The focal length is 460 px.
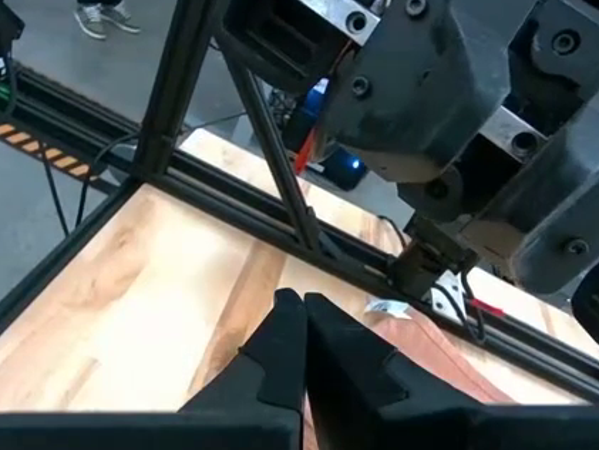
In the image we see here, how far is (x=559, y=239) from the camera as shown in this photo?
0.13 m

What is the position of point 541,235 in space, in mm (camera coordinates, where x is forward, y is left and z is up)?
(127, -64, -3)

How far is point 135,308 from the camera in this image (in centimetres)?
42.7

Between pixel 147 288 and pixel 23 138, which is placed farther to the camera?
pixel 23 138

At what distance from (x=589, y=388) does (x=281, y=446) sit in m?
0.74

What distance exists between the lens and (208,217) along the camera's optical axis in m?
0.57

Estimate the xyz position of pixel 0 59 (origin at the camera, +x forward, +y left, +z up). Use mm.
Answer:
(537, 361, 200)

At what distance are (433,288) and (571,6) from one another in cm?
50.5

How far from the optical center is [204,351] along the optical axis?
1.398 feet

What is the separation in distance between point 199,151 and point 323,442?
2.007 ft

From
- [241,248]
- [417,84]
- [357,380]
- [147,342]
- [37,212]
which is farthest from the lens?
[37,212]

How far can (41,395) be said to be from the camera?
13.04 inches

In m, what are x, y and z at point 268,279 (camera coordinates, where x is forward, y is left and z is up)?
(0.536, 0.037, -0.064)

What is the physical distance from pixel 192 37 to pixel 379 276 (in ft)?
1.18

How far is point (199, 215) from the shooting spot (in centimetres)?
56.8

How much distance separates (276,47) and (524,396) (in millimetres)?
576

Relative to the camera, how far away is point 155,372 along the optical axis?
38.8 centimetres

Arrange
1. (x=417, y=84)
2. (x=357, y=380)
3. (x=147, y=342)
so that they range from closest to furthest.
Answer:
1. (x=357, y=380)
2. (x=417, y=84)
3. (x=147, y=342)

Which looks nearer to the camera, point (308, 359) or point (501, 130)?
point (308, 359)

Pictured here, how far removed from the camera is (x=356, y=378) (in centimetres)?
6.6

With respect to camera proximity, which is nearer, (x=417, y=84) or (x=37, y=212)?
(x=417, y=84)

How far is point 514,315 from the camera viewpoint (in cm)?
69.9

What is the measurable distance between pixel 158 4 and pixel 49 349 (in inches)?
123.72
